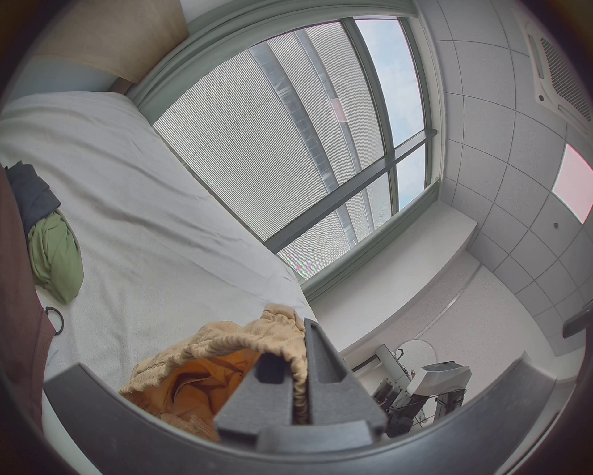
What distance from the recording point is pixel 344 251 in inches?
80.11

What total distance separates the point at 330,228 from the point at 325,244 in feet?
0.692

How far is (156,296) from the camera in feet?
0.851

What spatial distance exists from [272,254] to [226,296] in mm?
941

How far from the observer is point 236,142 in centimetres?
97.1

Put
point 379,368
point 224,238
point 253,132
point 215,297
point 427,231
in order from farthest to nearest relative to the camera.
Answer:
point 427,231, point 379,368, point 253,132, point 224,238, point 215,297

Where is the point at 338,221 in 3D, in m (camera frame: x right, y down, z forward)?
(0.458, -0.169, 1.698)

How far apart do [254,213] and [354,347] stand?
2187 mm

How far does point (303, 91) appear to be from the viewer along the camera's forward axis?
0.913 m

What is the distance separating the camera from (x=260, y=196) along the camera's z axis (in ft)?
4.246

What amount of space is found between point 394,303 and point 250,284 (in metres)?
1.852

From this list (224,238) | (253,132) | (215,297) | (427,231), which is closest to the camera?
(215,297)

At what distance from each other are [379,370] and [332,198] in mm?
2383

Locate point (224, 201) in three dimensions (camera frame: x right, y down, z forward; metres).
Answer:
(-0.567, -0.280, 1.179)

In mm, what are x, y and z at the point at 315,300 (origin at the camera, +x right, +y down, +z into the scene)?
(263, 868, 2132)

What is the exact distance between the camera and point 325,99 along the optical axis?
39.47 inches

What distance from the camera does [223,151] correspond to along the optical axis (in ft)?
3.175

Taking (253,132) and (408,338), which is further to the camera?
(408,338)

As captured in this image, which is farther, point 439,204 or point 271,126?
point 439,204

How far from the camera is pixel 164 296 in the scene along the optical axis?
276 mm

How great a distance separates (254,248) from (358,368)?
2277mm

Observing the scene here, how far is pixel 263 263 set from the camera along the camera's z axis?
1043 millimetres

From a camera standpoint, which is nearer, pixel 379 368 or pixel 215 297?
pixel 215 297
